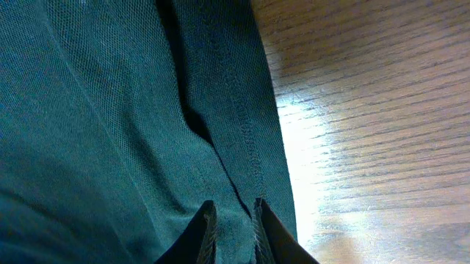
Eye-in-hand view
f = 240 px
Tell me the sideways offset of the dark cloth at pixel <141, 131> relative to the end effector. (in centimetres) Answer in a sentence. The lateral offset of the dark cloth at pixel <141, 131> from the gripper fingertips is 4.7 cm left.
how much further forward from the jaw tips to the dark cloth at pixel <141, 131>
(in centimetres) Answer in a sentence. Measured along the approach axis, the fingertips are short of the dark cloth at pixel <141, 131> by 4.0 cm.
